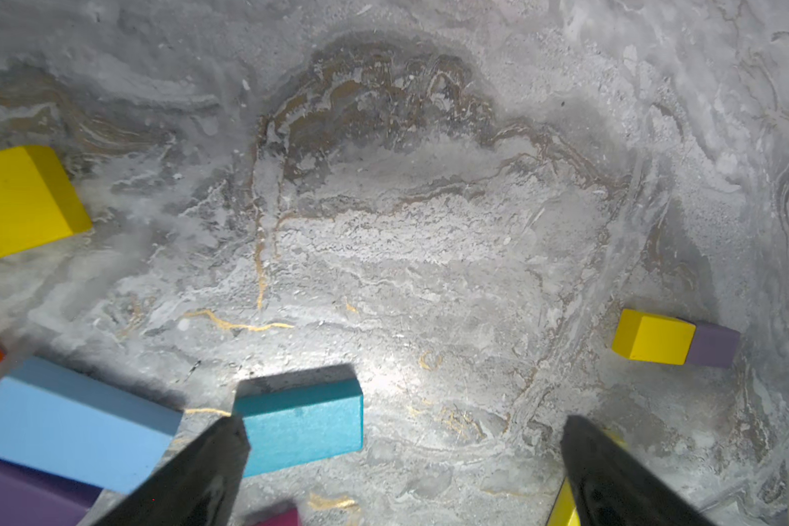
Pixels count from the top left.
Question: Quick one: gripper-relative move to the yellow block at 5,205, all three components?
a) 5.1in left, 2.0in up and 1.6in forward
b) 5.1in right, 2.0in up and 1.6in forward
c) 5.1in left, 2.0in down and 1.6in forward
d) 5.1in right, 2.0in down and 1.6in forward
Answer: a

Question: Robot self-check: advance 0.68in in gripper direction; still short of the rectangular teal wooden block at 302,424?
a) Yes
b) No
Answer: a

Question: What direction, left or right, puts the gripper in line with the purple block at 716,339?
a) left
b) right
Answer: b

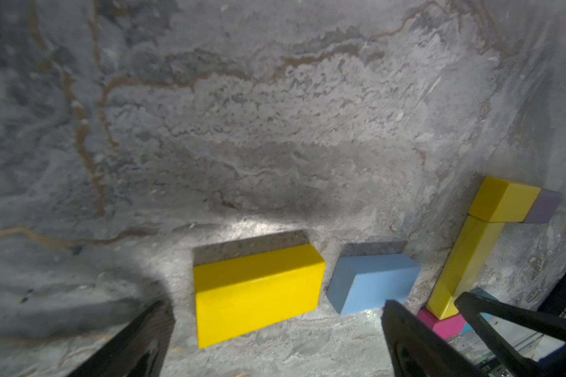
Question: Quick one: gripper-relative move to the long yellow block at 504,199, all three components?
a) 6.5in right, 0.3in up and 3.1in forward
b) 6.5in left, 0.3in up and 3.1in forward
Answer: a

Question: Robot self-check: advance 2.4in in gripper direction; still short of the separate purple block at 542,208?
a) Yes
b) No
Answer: a

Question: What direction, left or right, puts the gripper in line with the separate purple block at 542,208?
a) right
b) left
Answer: a

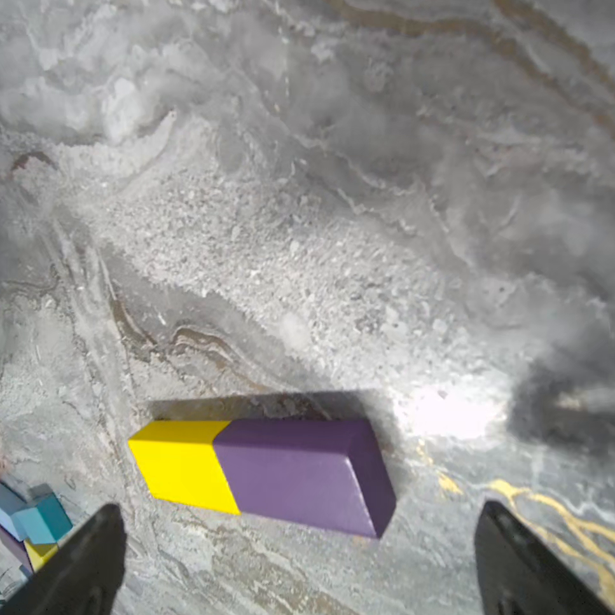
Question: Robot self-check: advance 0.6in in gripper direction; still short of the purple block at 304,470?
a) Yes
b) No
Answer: a

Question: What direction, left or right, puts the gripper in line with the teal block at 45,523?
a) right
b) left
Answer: b

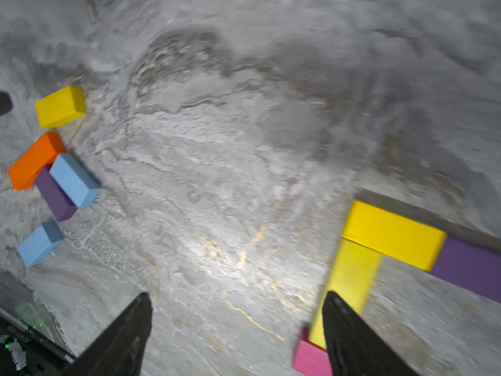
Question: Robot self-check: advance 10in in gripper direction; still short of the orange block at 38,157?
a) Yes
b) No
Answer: b

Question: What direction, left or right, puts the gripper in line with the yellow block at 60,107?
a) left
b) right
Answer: a

